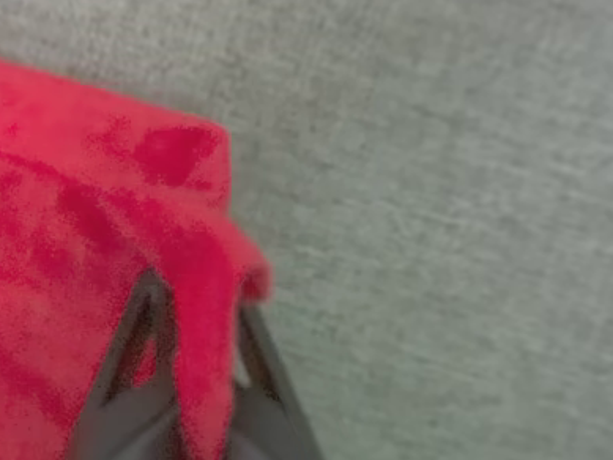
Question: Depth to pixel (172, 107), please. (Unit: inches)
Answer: 4.0

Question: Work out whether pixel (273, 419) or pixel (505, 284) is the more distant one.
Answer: pixel (505, 284)

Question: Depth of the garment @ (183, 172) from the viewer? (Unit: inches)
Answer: 3.8

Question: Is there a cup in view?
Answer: No, there's no cup.

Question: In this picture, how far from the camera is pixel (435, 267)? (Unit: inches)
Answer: 4.4

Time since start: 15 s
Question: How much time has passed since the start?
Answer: 15 s have passed since the start.

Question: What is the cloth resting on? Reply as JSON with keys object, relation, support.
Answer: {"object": "red cloth", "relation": "on", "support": "grey surface"}

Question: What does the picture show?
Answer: A gripper holds a fold of red cloth over a grey textured surface.

